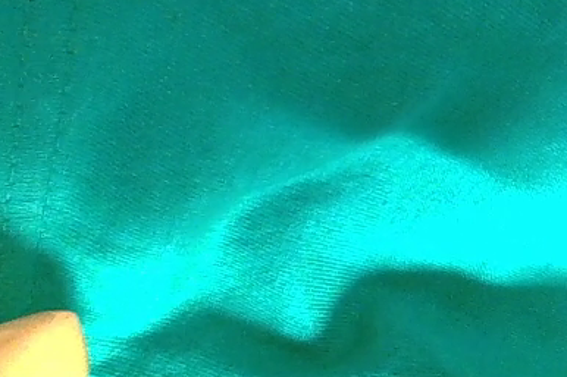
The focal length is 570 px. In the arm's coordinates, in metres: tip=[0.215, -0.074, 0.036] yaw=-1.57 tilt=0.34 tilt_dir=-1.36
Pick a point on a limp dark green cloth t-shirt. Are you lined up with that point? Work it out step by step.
Limp dark green cloth t-shirt: at (328, 81)
Where the gripper would land: (320, 297)
Gap right in the picture ≈ 0.003 m
Gap up in the picture ≈ 0.039 m
Picture right, in the arm's axes = (cos(yaw), sin(yaw)) = (cos(-1.57), sin(-1.57)) = (0.001, -1.000)
Picture up, in the arm's axes = (-sin(yaw), cos(yaw)) = (1.000, 0.001)
Move = gap right × picture right + gap up × picture up = 0.003 × (0.001, -1.000) + 0.039 × (1.000, 0.001) = (0.039, -0.003) m
New position = tip + move = (0.215, -0.074) + (0.039, -0.003) = (0.254, -0.077) m
Length of the move = √(0.039² + (-0.003)²) = 0.039 m
Lined up (within 0.02 m)? 0.039 ≥ 0.02, so no
